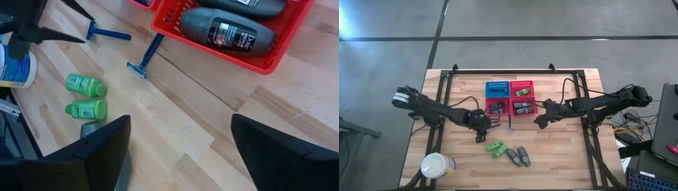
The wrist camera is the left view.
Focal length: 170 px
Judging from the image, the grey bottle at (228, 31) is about 111 millimeters long.
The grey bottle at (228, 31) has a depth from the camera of 191 millimeters.
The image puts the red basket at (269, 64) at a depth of 161 millimeters.
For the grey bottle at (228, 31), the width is 39 millimeters.
